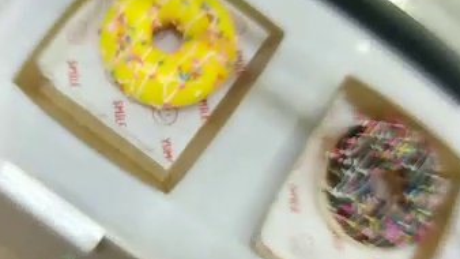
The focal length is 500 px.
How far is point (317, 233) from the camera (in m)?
0.341
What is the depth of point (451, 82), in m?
0.165
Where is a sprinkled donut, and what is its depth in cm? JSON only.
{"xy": [383, 188], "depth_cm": 32.8}
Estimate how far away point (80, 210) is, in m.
0.330
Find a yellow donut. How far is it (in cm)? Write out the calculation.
Pixel: (159, 78)
Endpoints: (101, 42), (236, 42)
Span in the image = 236 − 101 = 135 px
Actual span ≈ 9.1 cm
Depth = focal length × actual span ÷ span in the image = 500 × 9.1 ÷ 135 = 33.7 cm
